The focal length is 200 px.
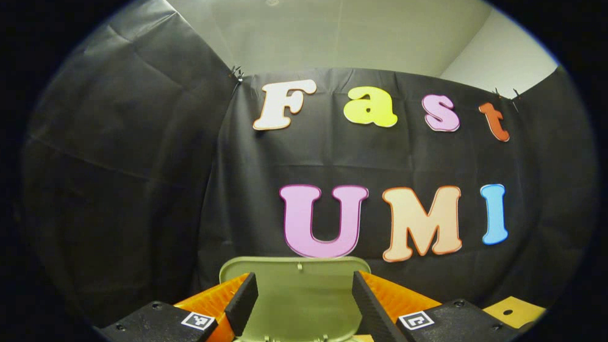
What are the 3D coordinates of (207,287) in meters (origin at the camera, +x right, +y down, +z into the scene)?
(-0.405, 0.529, 0.577)

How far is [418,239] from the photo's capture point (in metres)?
0.54

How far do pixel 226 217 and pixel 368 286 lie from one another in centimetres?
68.9

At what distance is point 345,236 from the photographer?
590 mm

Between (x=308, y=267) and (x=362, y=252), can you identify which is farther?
(x=362, y=252)

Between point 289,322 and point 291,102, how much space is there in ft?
2.72

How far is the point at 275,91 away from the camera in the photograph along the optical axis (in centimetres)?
82.6

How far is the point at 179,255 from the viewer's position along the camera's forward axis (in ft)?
1.71

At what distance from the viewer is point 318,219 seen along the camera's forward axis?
0.62 meters

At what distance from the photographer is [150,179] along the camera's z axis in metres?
0.43

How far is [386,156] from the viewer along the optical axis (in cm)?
65.7

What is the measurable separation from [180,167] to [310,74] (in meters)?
0.74

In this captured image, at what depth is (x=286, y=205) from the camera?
655 mm

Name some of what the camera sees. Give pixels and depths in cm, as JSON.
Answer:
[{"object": "lid", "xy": [299, 295], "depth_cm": 17.9}]

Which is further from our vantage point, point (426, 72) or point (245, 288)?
point (426, 72)

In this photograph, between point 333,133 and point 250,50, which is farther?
point 250,50

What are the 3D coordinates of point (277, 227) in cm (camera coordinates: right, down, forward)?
(-9.2, 22.3, 63.9)

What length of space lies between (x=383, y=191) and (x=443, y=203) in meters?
0.25
